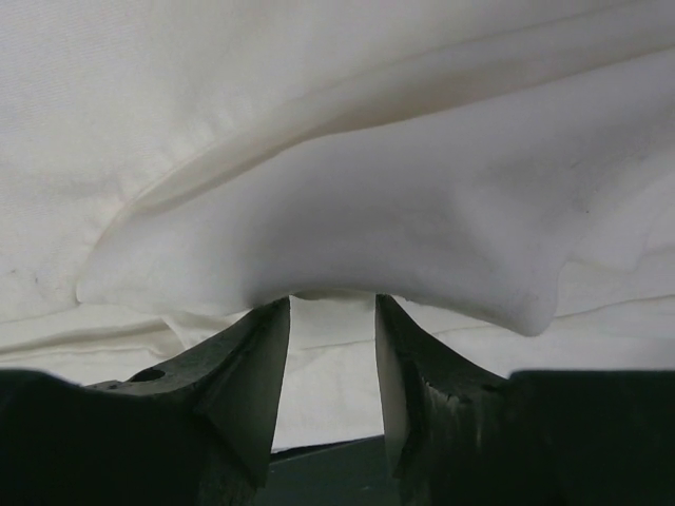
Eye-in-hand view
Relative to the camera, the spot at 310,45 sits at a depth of 11.0 centimetres.
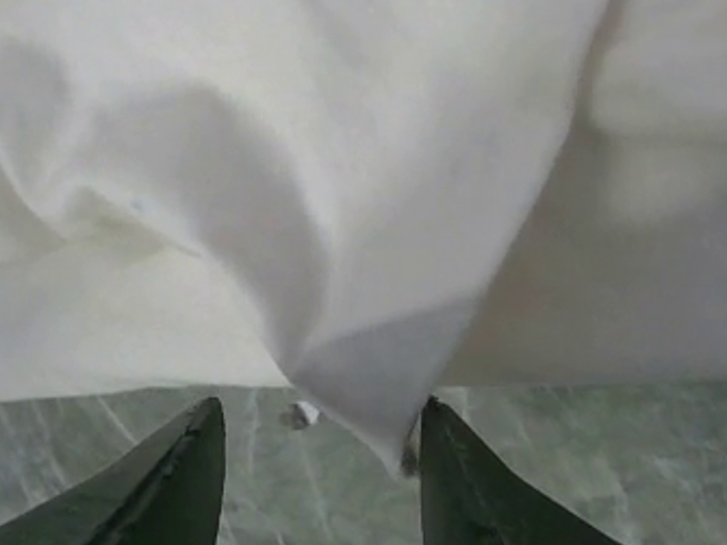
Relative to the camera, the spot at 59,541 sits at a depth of 8.4 centimetres.
